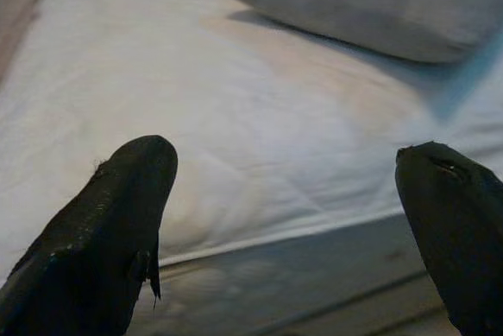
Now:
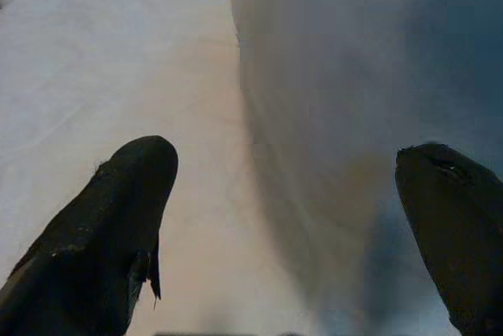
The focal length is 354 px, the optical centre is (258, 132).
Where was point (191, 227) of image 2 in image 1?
[148, 89]
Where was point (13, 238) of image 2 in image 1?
[47, 89]
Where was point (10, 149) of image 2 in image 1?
[51, 52]
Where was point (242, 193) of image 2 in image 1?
[182, 77]
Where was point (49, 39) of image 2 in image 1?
out of view
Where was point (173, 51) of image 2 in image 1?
[166, 9]
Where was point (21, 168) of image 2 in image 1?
[56, 60]
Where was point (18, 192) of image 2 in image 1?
[53, 71]
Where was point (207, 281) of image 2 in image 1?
[149, 109]
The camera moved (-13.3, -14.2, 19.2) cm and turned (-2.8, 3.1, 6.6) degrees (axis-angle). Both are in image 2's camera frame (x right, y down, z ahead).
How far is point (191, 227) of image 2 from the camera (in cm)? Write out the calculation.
In image 1: (148, 89)
Lens distortion: small
Corrected for the turn = (148, 89) rotated by (2.8, -3.1, -6.6) degrees = (121, 85)
Shift in y = 85 - 227 = -142 px
Pixels from centre = 85 - 132 = -47 px
Depth = (focal length * move down - pixels from centre * move ahead) / shift = (354 * (-14.2) - (-47) * 19.2) / (-142) = (-5026.8 - (-902.4)) / (-142) = -4124.4 / (-142) = 29.0 cm
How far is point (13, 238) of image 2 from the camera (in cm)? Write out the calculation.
In image 1: (47, 89)
Lens distortion: small
Corrected for the turn = (47, 89) rotated by (2.8, -3.1, -6.6) degrees = (14, 96)
Shift in y = 96 - 238 = -142 px
Pixels from centre = 96 - 132 = -36 px
Depth = (focal length * move down - pixels from centre * move ahead) / shift = (354 * (-14.2) - (-36) * 19.2) / (-142) = (-5026.8 - (-691.2)) / (-142) = -4335.6 / (-142) = 30.5 cm
